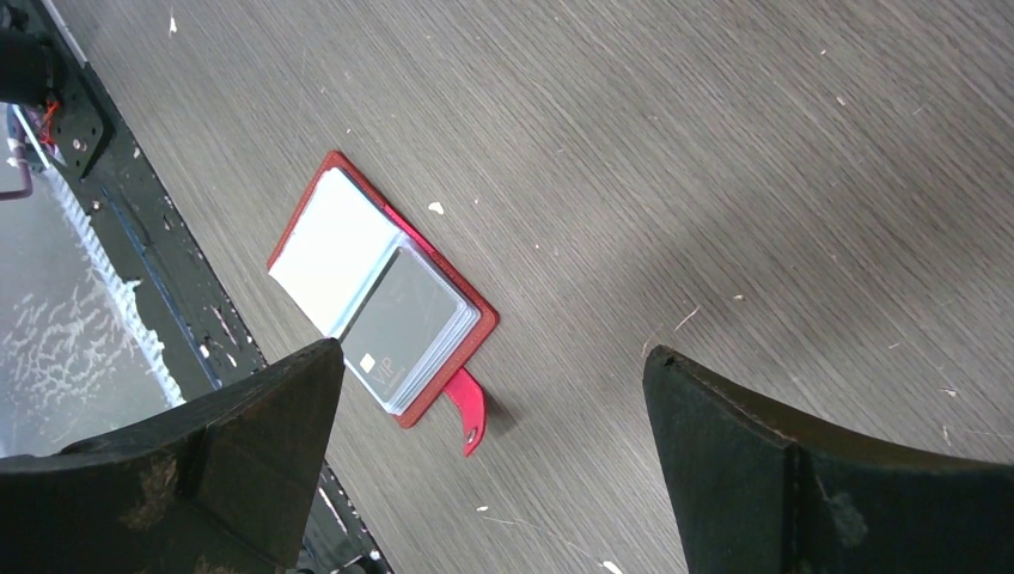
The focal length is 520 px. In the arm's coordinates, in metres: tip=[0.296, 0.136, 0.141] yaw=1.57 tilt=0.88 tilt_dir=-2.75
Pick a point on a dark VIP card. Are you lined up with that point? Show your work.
Dark VIP card: at (410, 307)
Going straight down, the gripper lands at: (601, 309)
Gap right in the image ≈ -0.111 m
Gap up in the image ≈ -0.003 m
Image right, in the arm's axes = (cos(yaw), sin(yaw)) = (cos(1.57), sin(1.57)) = (0.001, 1.000)
Image up, in the arm's axes = (-sin(yaw), cos(yaw)) = (-1.000, 0.001)
Move = gap right · image right + gap up · image up = -0.111 · (0.001, 1.000) + (-0.003) · (-1.000, 0.001) = (0.003, -0.111) m
Goal = tip + move = (0.296, 0.136) + (0.003, -0.111) = (0.299, 0.025) m
Distance to move = √(0.003² + (-0.111)²) = 0.111 m
Lined up (within 0.02 m)? 0.111 ≥ 0.02, so no
